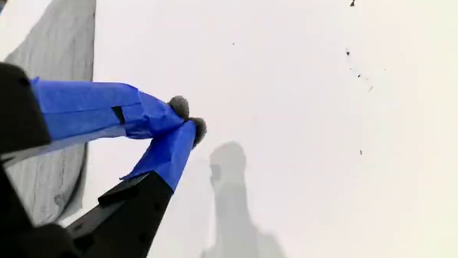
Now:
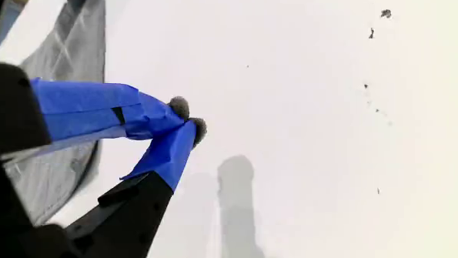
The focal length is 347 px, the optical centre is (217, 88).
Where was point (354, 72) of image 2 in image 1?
[335, 39]
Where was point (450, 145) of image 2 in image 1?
[432, 103]
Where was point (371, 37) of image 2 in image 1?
[352, 5]
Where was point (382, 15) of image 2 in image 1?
out of view
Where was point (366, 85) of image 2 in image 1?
[347, 53]
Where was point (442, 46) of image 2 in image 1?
[420, 7]
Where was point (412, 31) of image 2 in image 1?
out of view
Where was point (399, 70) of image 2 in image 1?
[380, 34]
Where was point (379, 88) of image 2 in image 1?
[361, 54]
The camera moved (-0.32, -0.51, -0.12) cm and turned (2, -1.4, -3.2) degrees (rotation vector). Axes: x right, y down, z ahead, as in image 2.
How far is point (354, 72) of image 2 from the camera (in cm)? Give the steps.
Match in image 1: (335, 39)
Lens distortion: small
Corrected for the turn = (335, 39) rotated by (-2, 1.4, 3.2) degrees = (346, 58)
Parallax in y = 58 - 72 = -14 px
Pixels from centre = 58 - 88 = -30 px
Depth = (focal length * move down - pixels from centre * move ahead) / parallax = (347 * (-0.51) - (-30) * (-0.12)) / (-14) = (-176.97 - 3.6) / (-14) = -180.57 / (-14) = 12.9 cm
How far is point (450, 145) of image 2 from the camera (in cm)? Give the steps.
Match in image 1: (432, 103)
Lens distortion: small
Corrected for the turn = (432, 103) rotated by (-2, 1.4, 3.2) degrees = (443, 128)
Parallax in y = 128 - 145 = -17 px
Pixels from centre = 128 - 88 = 40 px
Depth = (focal length * move down - pixels from centre * move ahead) / parallax = (347 * (-0.51) - 40 * (-0.12)) / (-17) = (-176.97 - (-4.8)) / (-17) = -172.17 / (-17) = 10.1 cm
